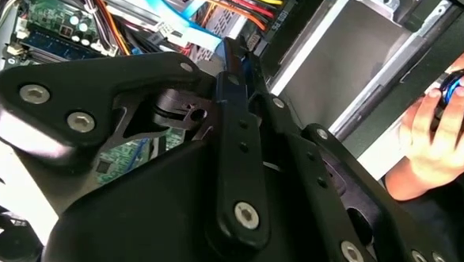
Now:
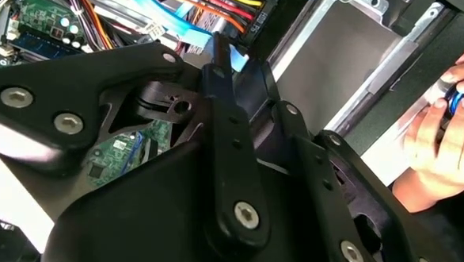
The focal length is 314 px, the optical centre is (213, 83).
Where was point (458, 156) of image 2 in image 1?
[453, 142]
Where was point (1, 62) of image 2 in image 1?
[9, 60]
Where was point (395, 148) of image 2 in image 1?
[392, 138]
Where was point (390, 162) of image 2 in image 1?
[386, 151]
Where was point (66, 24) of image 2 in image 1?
[76, 22]
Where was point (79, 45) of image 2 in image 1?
[88, 43]
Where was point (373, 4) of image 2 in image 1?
[385, 2]
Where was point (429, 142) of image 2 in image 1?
[424, 130]
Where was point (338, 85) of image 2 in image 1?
[346, 78]
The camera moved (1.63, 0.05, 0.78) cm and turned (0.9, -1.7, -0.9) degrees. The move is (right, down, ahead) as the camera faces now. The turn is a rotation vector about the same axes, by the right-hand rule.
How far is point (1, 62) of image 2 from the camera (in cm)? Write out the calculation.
Match in image 1: (9, 60)
Lens distortion: small
Corrected for the turn = (9, 60) rotated by (-0.9, 1.7, 0.9) degrees = (23, 62)
Disparity in x = 23 − 1 = 22 px
Pixels from centre = 23 − 213 = -190 px
Depth = (focal length × move right − pixels from centre × move ahead) ÷ disparity = (314 × 1.63 − (-190) × 0.78) ÷ 22 = (511.82 − (-148.2)) ÷ 22 = 660.02 ÷ 22 = 30.0 cm
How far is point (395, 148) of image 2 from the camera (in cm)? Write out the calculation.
Match in image 1: (392, 138)
Lens distortion: small
Corrected for the turn = (392, 138) rotated by (-0.9, 1.7, 0.9) degrees = (404, 147)
Disparity in x = 404 − 395 = 9 px, too small to triangulate
Estimated depth ≈ 41.4 cm
